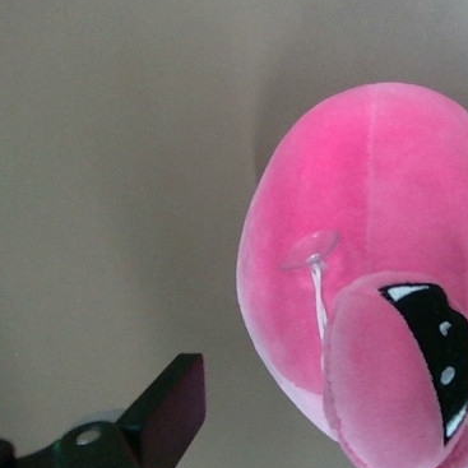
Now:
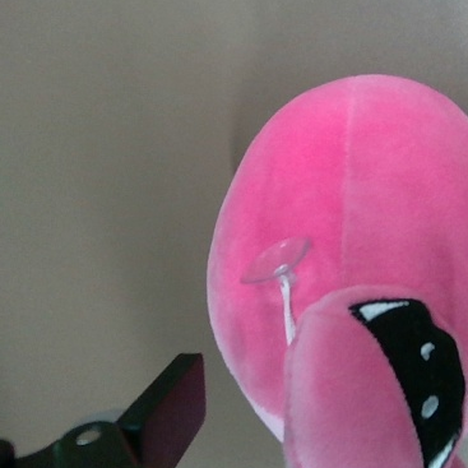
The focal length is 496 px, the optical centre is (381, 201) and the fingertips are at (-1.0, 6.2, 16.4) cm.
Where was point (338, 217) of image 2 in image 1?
[363, 212]
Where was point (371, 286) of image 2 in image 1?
[395, 272]
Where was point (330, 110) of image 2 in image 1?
[353, 115]
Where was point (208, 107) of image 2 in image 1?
[231, 109]
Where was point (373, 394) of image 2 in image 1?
[401, 362]
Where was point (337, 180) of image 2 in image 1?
[361, 179]
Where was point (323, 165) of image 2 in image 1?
[348, 165]
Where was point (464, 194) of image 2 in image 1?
out of view
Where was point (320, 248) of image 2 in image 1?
[348, 239]
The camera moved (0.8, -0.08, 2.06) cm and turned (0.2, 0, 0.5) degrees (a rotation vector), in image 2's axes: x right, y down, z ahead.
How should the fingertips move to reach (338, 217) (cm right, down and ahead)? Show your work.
In image 1: (363, 212)
Lens distortion: small
Without the rotation = (363, 212) rotated by (-0.2, 0, -0.5) degrees = (363, 214)
Parallax in x = 363 - 338 = 25 px
Pixels from centre = 363 - 381 = -18 px
Depth = (focal length * move right - pixels from centre * move ahead) / parallax = (496 * 0.8 - (-18) * 2.06) / 25 = (396.8 - (-37.08)) / 25 = 433.88 / 25 = 17.4 cm
Right of the camera = (x - centre x) * depth / focal length = (338 - 381) * 17.4 / 496 = -1.5 cm
Down from the camera = (y - centre y) * depth / focal length = (217 - 201) * 17.4 / 496 = 0.6 cm
From the fingertips = (right, down, depth) - fingertips = (-1.5, 0.6, 17.4) - (-1.0, 6.2, 16.4) = (-0.5, -5.6, 1.0) cm
Would closing now pinch that exact spot? no
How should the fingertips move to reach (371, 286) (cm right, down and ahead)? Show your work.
In image 1: (395, 272)
Lens distortion: small
Without the rotation = (395, 272) rotated by (-0.2, 0, -0.5) degrees = (396, 274)
Parallax in x = 396 - 371 = 25 px
Pixels from centre = 396 - 381 = 15 px
Depth = (focal length * move right - pixels from centre * move ahead) / parallax = (496 * 0.8 - 15 * 2.06) / 25 = (396.8 - 30.9) / 25 = 365.9 / 25 = 14.6 cm
Right of the camera = (x - centre x) * depth / focal length = (371 - 381) * 14.6 / 496 = -0.3 cm
Down from the camera = (y - centre y) * depth / focal length = (286 - 201) * 14.6 / 496 = 2.5 cm
From the fingertips = (right, down, depth) - fingertips = (-0.3, 2.5, 14.6) - (-1.0, 6.2, 16.4) = (0.7, -3.7, -1.8) cm
Would closing now pinch that exact spot? no
